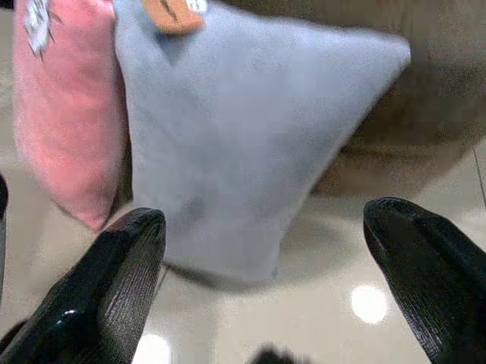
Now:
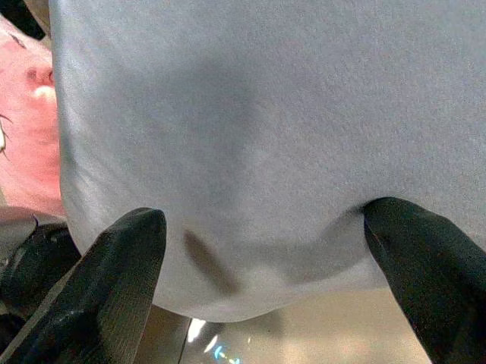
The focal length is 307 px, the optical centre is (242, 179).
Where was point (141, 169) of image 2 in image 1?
out of view
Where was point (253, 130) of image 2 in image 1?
out of view
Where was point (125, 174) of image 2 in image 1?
out of view
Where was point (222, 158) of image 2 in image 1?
out of view
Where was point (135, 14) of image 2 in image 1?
out of view
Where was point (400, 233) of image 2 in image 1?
on the gripper
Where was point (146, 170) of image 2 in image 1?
out of view
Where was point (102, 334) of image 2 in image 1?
on the gripper
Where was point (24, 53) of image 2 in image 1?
out of view
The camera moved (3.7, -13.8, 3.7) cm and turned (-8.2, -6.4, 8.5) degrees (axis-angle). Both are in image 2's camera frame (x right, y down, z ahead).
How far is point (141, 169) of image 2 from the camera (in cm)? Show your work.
Same point in image 1: out of view, so can't triangulate
Estimated depth: about 12.3 cm
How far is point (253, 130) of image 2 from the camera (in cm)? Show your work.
Same point in image 1: out of view, so can't triangulate
Estimated depth: about 9.6 cm
